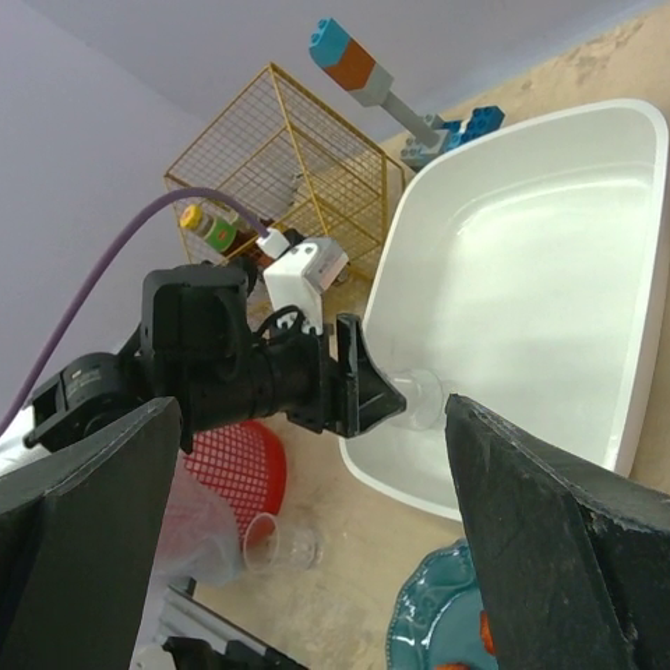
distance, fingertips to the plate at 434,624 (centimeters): 41
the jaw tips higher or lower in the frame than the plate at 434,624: higher
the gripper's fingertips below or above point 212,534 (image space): above
